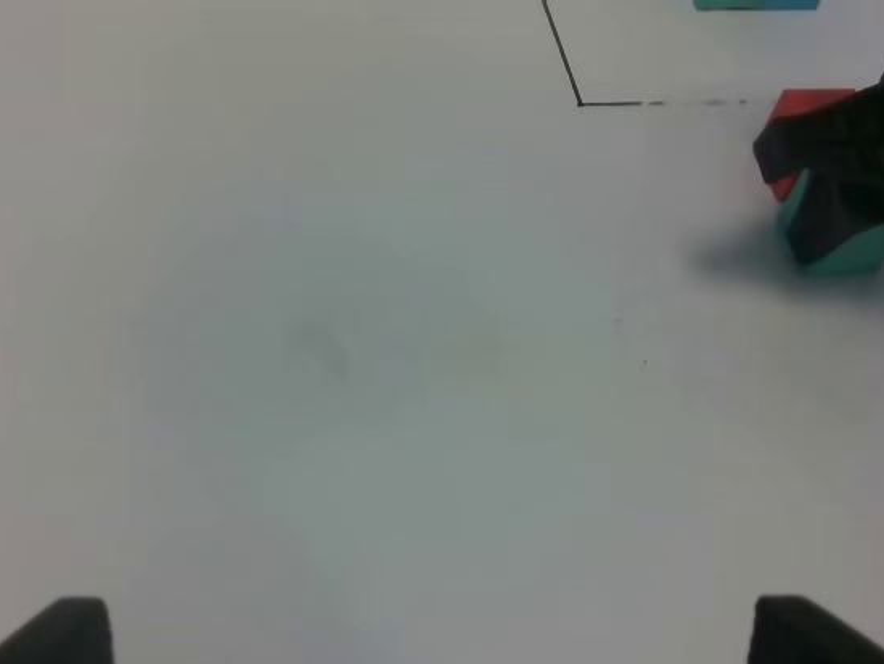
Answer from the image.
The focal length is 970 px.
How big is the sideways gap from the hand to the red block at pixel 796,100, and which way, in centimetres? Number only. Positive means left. -18.8
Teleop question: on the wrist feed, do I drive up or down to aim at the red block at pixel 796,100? up
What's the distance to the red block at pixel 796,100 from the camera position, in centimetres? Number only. 48.6
